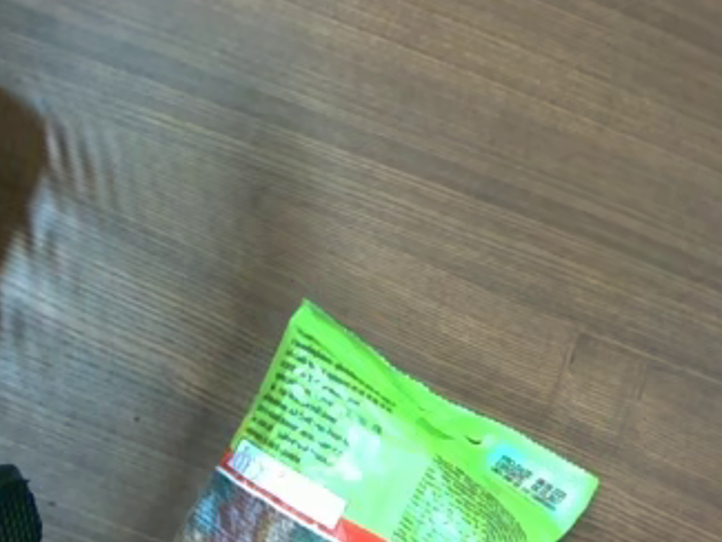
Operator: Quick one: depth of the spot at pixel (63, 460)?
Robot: 0.303 m
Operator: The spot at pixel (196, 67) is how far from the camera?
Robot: 0.360 m
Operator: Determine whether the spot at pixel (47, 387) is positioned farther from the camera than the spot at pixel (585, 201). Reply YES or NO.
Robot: NO
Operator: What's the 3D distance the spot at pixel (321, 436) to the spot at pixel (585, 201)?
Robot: 0.181 m
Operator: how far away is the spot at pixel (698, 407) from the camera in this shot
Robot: 0.335 m
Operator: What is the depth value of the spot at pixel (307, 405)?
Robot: 0.286 m
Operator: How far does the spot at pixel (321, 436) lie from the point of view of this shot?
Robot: 0.281 m
